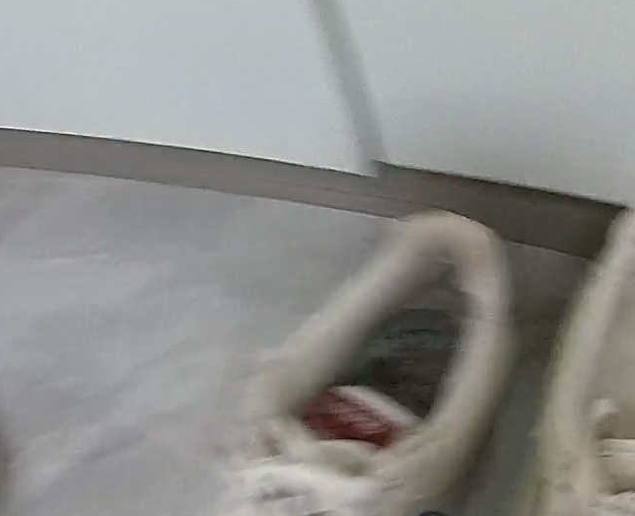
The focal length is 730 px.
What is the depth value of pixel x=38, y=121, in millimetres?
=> about 406 mm
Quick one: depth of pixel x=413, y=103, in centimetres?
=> about 29.2 cm
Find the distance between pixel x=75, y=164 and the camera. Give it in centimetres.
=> about 47.6 cm
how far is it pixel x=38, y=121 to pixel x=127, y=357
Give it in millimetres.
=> about 148 mm
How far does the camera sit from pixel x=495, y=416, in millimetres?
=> about 337 mm
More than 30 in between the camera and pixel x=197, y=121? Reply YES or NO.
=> NO
